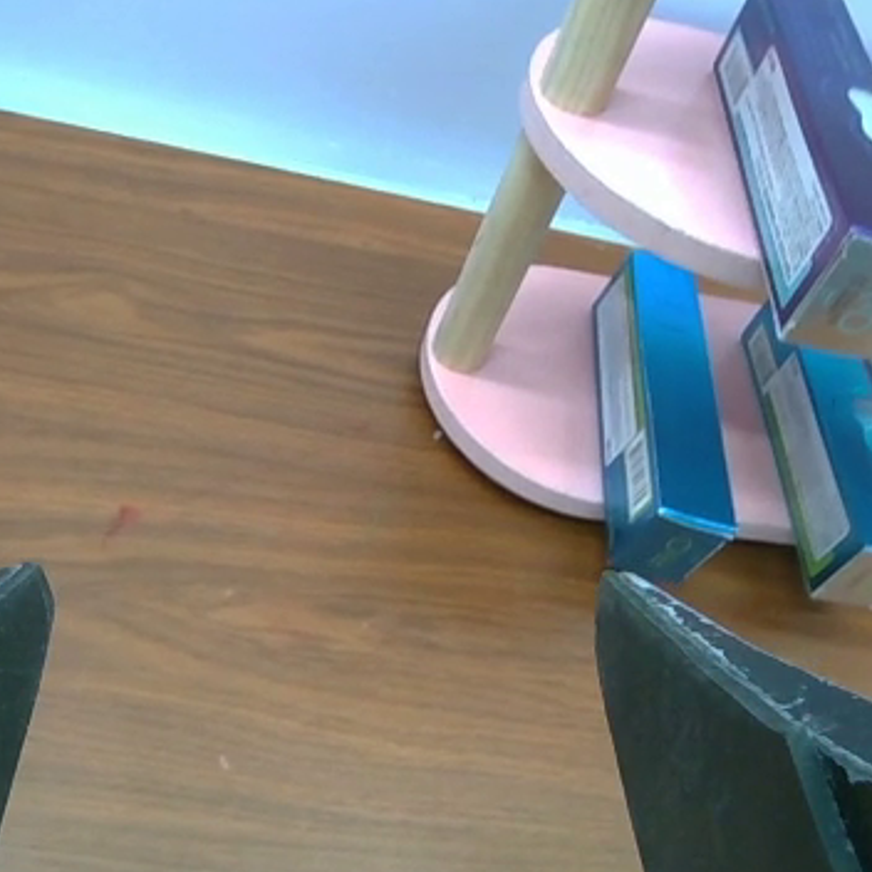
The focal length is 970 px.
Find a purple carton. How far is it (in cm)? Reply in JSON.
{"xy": [855, 236], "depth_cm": 30.2}
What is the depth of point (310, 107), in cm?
65.4
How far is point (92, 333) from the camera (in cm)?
52.0
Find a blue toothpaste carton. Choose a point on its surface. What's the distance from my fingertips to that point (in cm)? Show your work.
Where the fingertips would meet: pixel (319, 596), depth: about 14.8 cm
Blue toothpaste carton: pixel (667, 479), depth: about 44.5 cm
Forward = object depth - fingertip depth = 44.5 - 14.8 = 29.7 cm
Right of the fingertips: about 14.4 cm
Down from the fingertips: about -0.5 cm
Distance = sqrt(forward^2 + right^2 + down^2) = sqrt(29.7^2 + 14.4^2 + (-0.5)^2) = 33.0 cm
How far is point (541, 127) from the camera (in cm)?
39.5
